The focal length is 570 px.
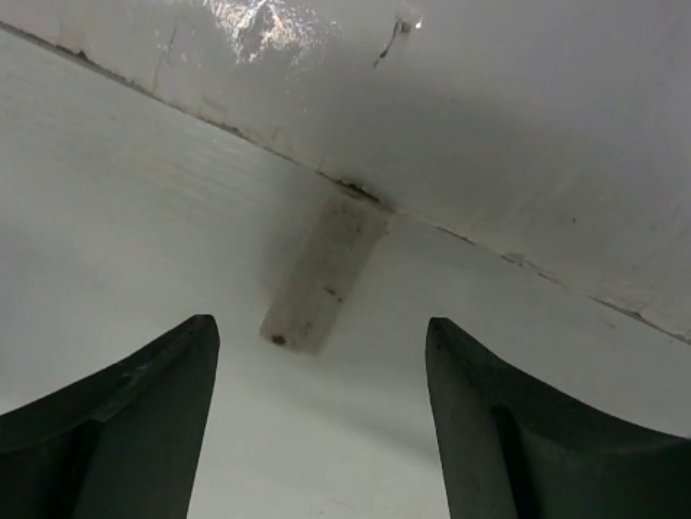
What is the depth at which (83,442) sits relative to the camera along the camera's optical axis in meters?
0.07

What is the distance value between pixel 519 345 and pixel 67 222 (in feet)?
0.48

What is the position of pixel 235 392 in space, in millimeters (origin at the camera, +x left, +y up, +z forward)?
(38, -46, 196)

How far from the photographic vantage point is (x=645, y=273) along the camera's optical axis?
0.16m

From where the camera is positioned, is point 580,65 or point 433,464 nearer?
point 580,65

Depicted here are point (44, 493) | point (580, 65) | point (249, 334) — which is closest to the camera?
point (44, 493)

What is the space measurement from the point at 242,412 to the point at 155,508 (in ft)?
0.32

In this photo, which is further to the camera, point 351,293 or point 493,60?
point 351,293

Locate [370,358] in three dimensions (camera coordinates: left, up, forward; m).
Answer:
(-0.008, -0.032, 0.184)

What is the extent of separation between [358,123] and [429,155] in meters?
0.02

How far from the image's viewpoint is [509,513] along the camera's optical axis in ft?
0.26

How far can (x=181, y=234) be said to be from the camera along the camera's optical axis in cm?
17.3

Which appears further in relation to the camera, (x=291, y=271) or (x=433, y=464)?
(x=433, y=464)

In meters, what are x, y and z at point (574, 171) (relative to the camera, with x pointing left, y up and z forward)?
(-0.059, 0.023, 0.147)

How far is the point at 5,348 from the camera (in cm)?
19.9

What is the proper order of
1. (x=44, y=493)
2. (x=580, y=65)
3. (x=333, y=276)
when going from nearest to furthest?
(x=44, y=493), (x=580, y=65), (x=333, y=276)

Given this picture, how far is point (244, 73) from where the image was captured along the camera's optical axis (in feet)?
0.48

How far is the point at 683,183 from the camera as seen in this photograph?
145 millimetres

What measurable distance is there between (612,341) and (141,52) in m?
0.16

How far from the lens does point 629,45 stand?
0.13 meters

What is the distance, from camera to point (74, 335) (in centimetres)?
19.3

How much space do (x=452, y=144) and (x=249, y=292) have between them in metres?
0.08

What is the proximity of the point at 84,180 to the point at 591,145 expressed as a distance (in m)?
0.14
